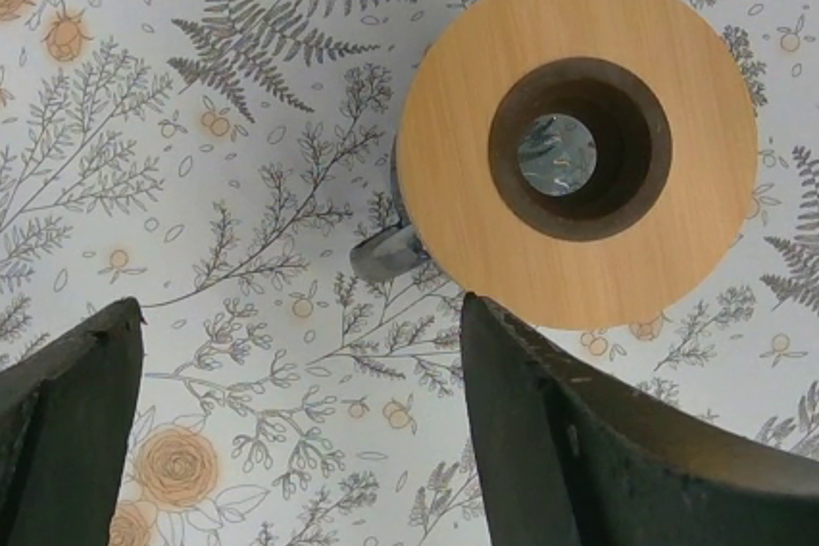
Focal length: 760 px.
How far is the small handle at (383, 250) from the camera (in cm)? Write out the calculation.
Physical size: about 2.0 cm
Opposite edges: (375, 233), (396, 276)
Size in the image = sqrt((396 - 375)^2 + (276 - 233)^2) = 48 px
Depth = focal length * physical size / size in the image = 760 * 2.0 / 48 = 31.7 cm
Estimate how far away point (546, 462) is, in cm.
9.6
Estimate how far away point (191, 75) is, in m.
0.355
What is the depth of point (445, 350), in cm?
35.6
